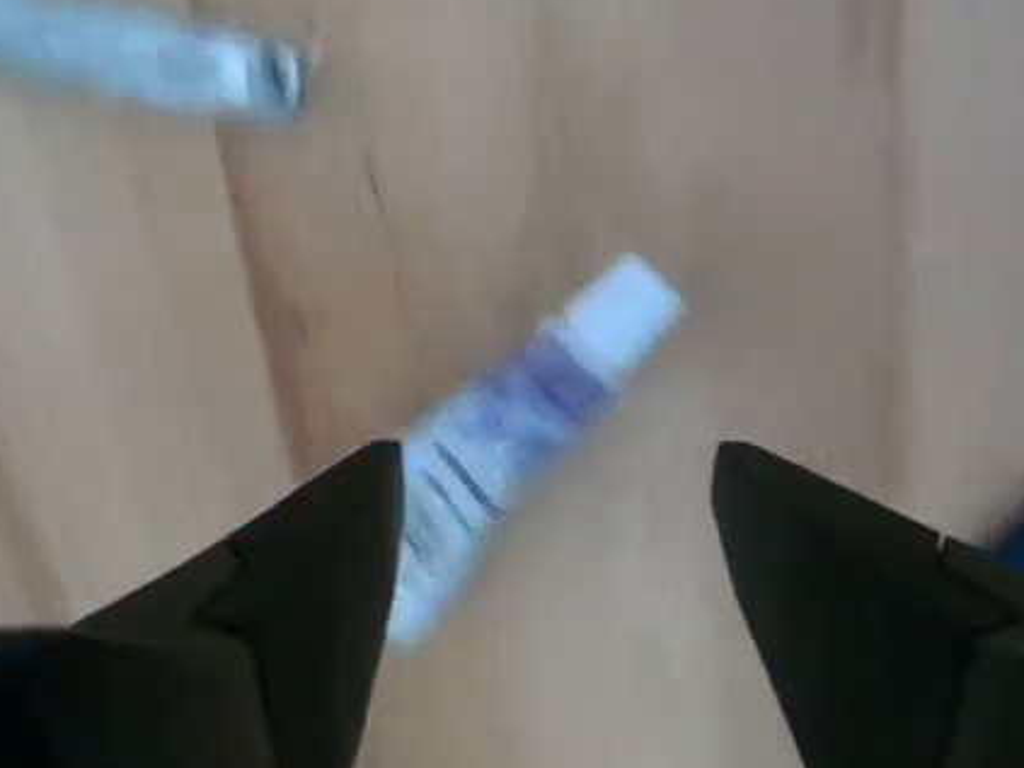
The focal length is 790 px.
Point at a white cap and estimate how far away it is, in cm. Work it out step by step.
Pixel: (623, 311)
Edges: (580, 357), (661, 276)
Apparent size = √((661 - 580)² + (357 - 276)²) = 115 px
Physical size ≈ 2.4 cm
Distance from the camera = focal length · physical size / apparent size = 790 · 2.4 / 115 = 16.5 cm
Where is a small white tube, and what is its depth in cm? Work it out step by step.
Pixel: (490, 439)
Edges: (452, 398), (541, 469)
Apparent size = √((541 - 452)² + (469 - 398)²) = 114 px
Physical size ≈ 2.4 cm
Distance from the camera = focal length · physical size / apparent size = 790 · 2.4 / 114 = 16.6 cm
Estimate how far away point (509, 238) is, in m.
0.166
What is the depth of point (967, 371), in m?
0.168
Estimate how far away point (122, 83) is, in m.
0.159
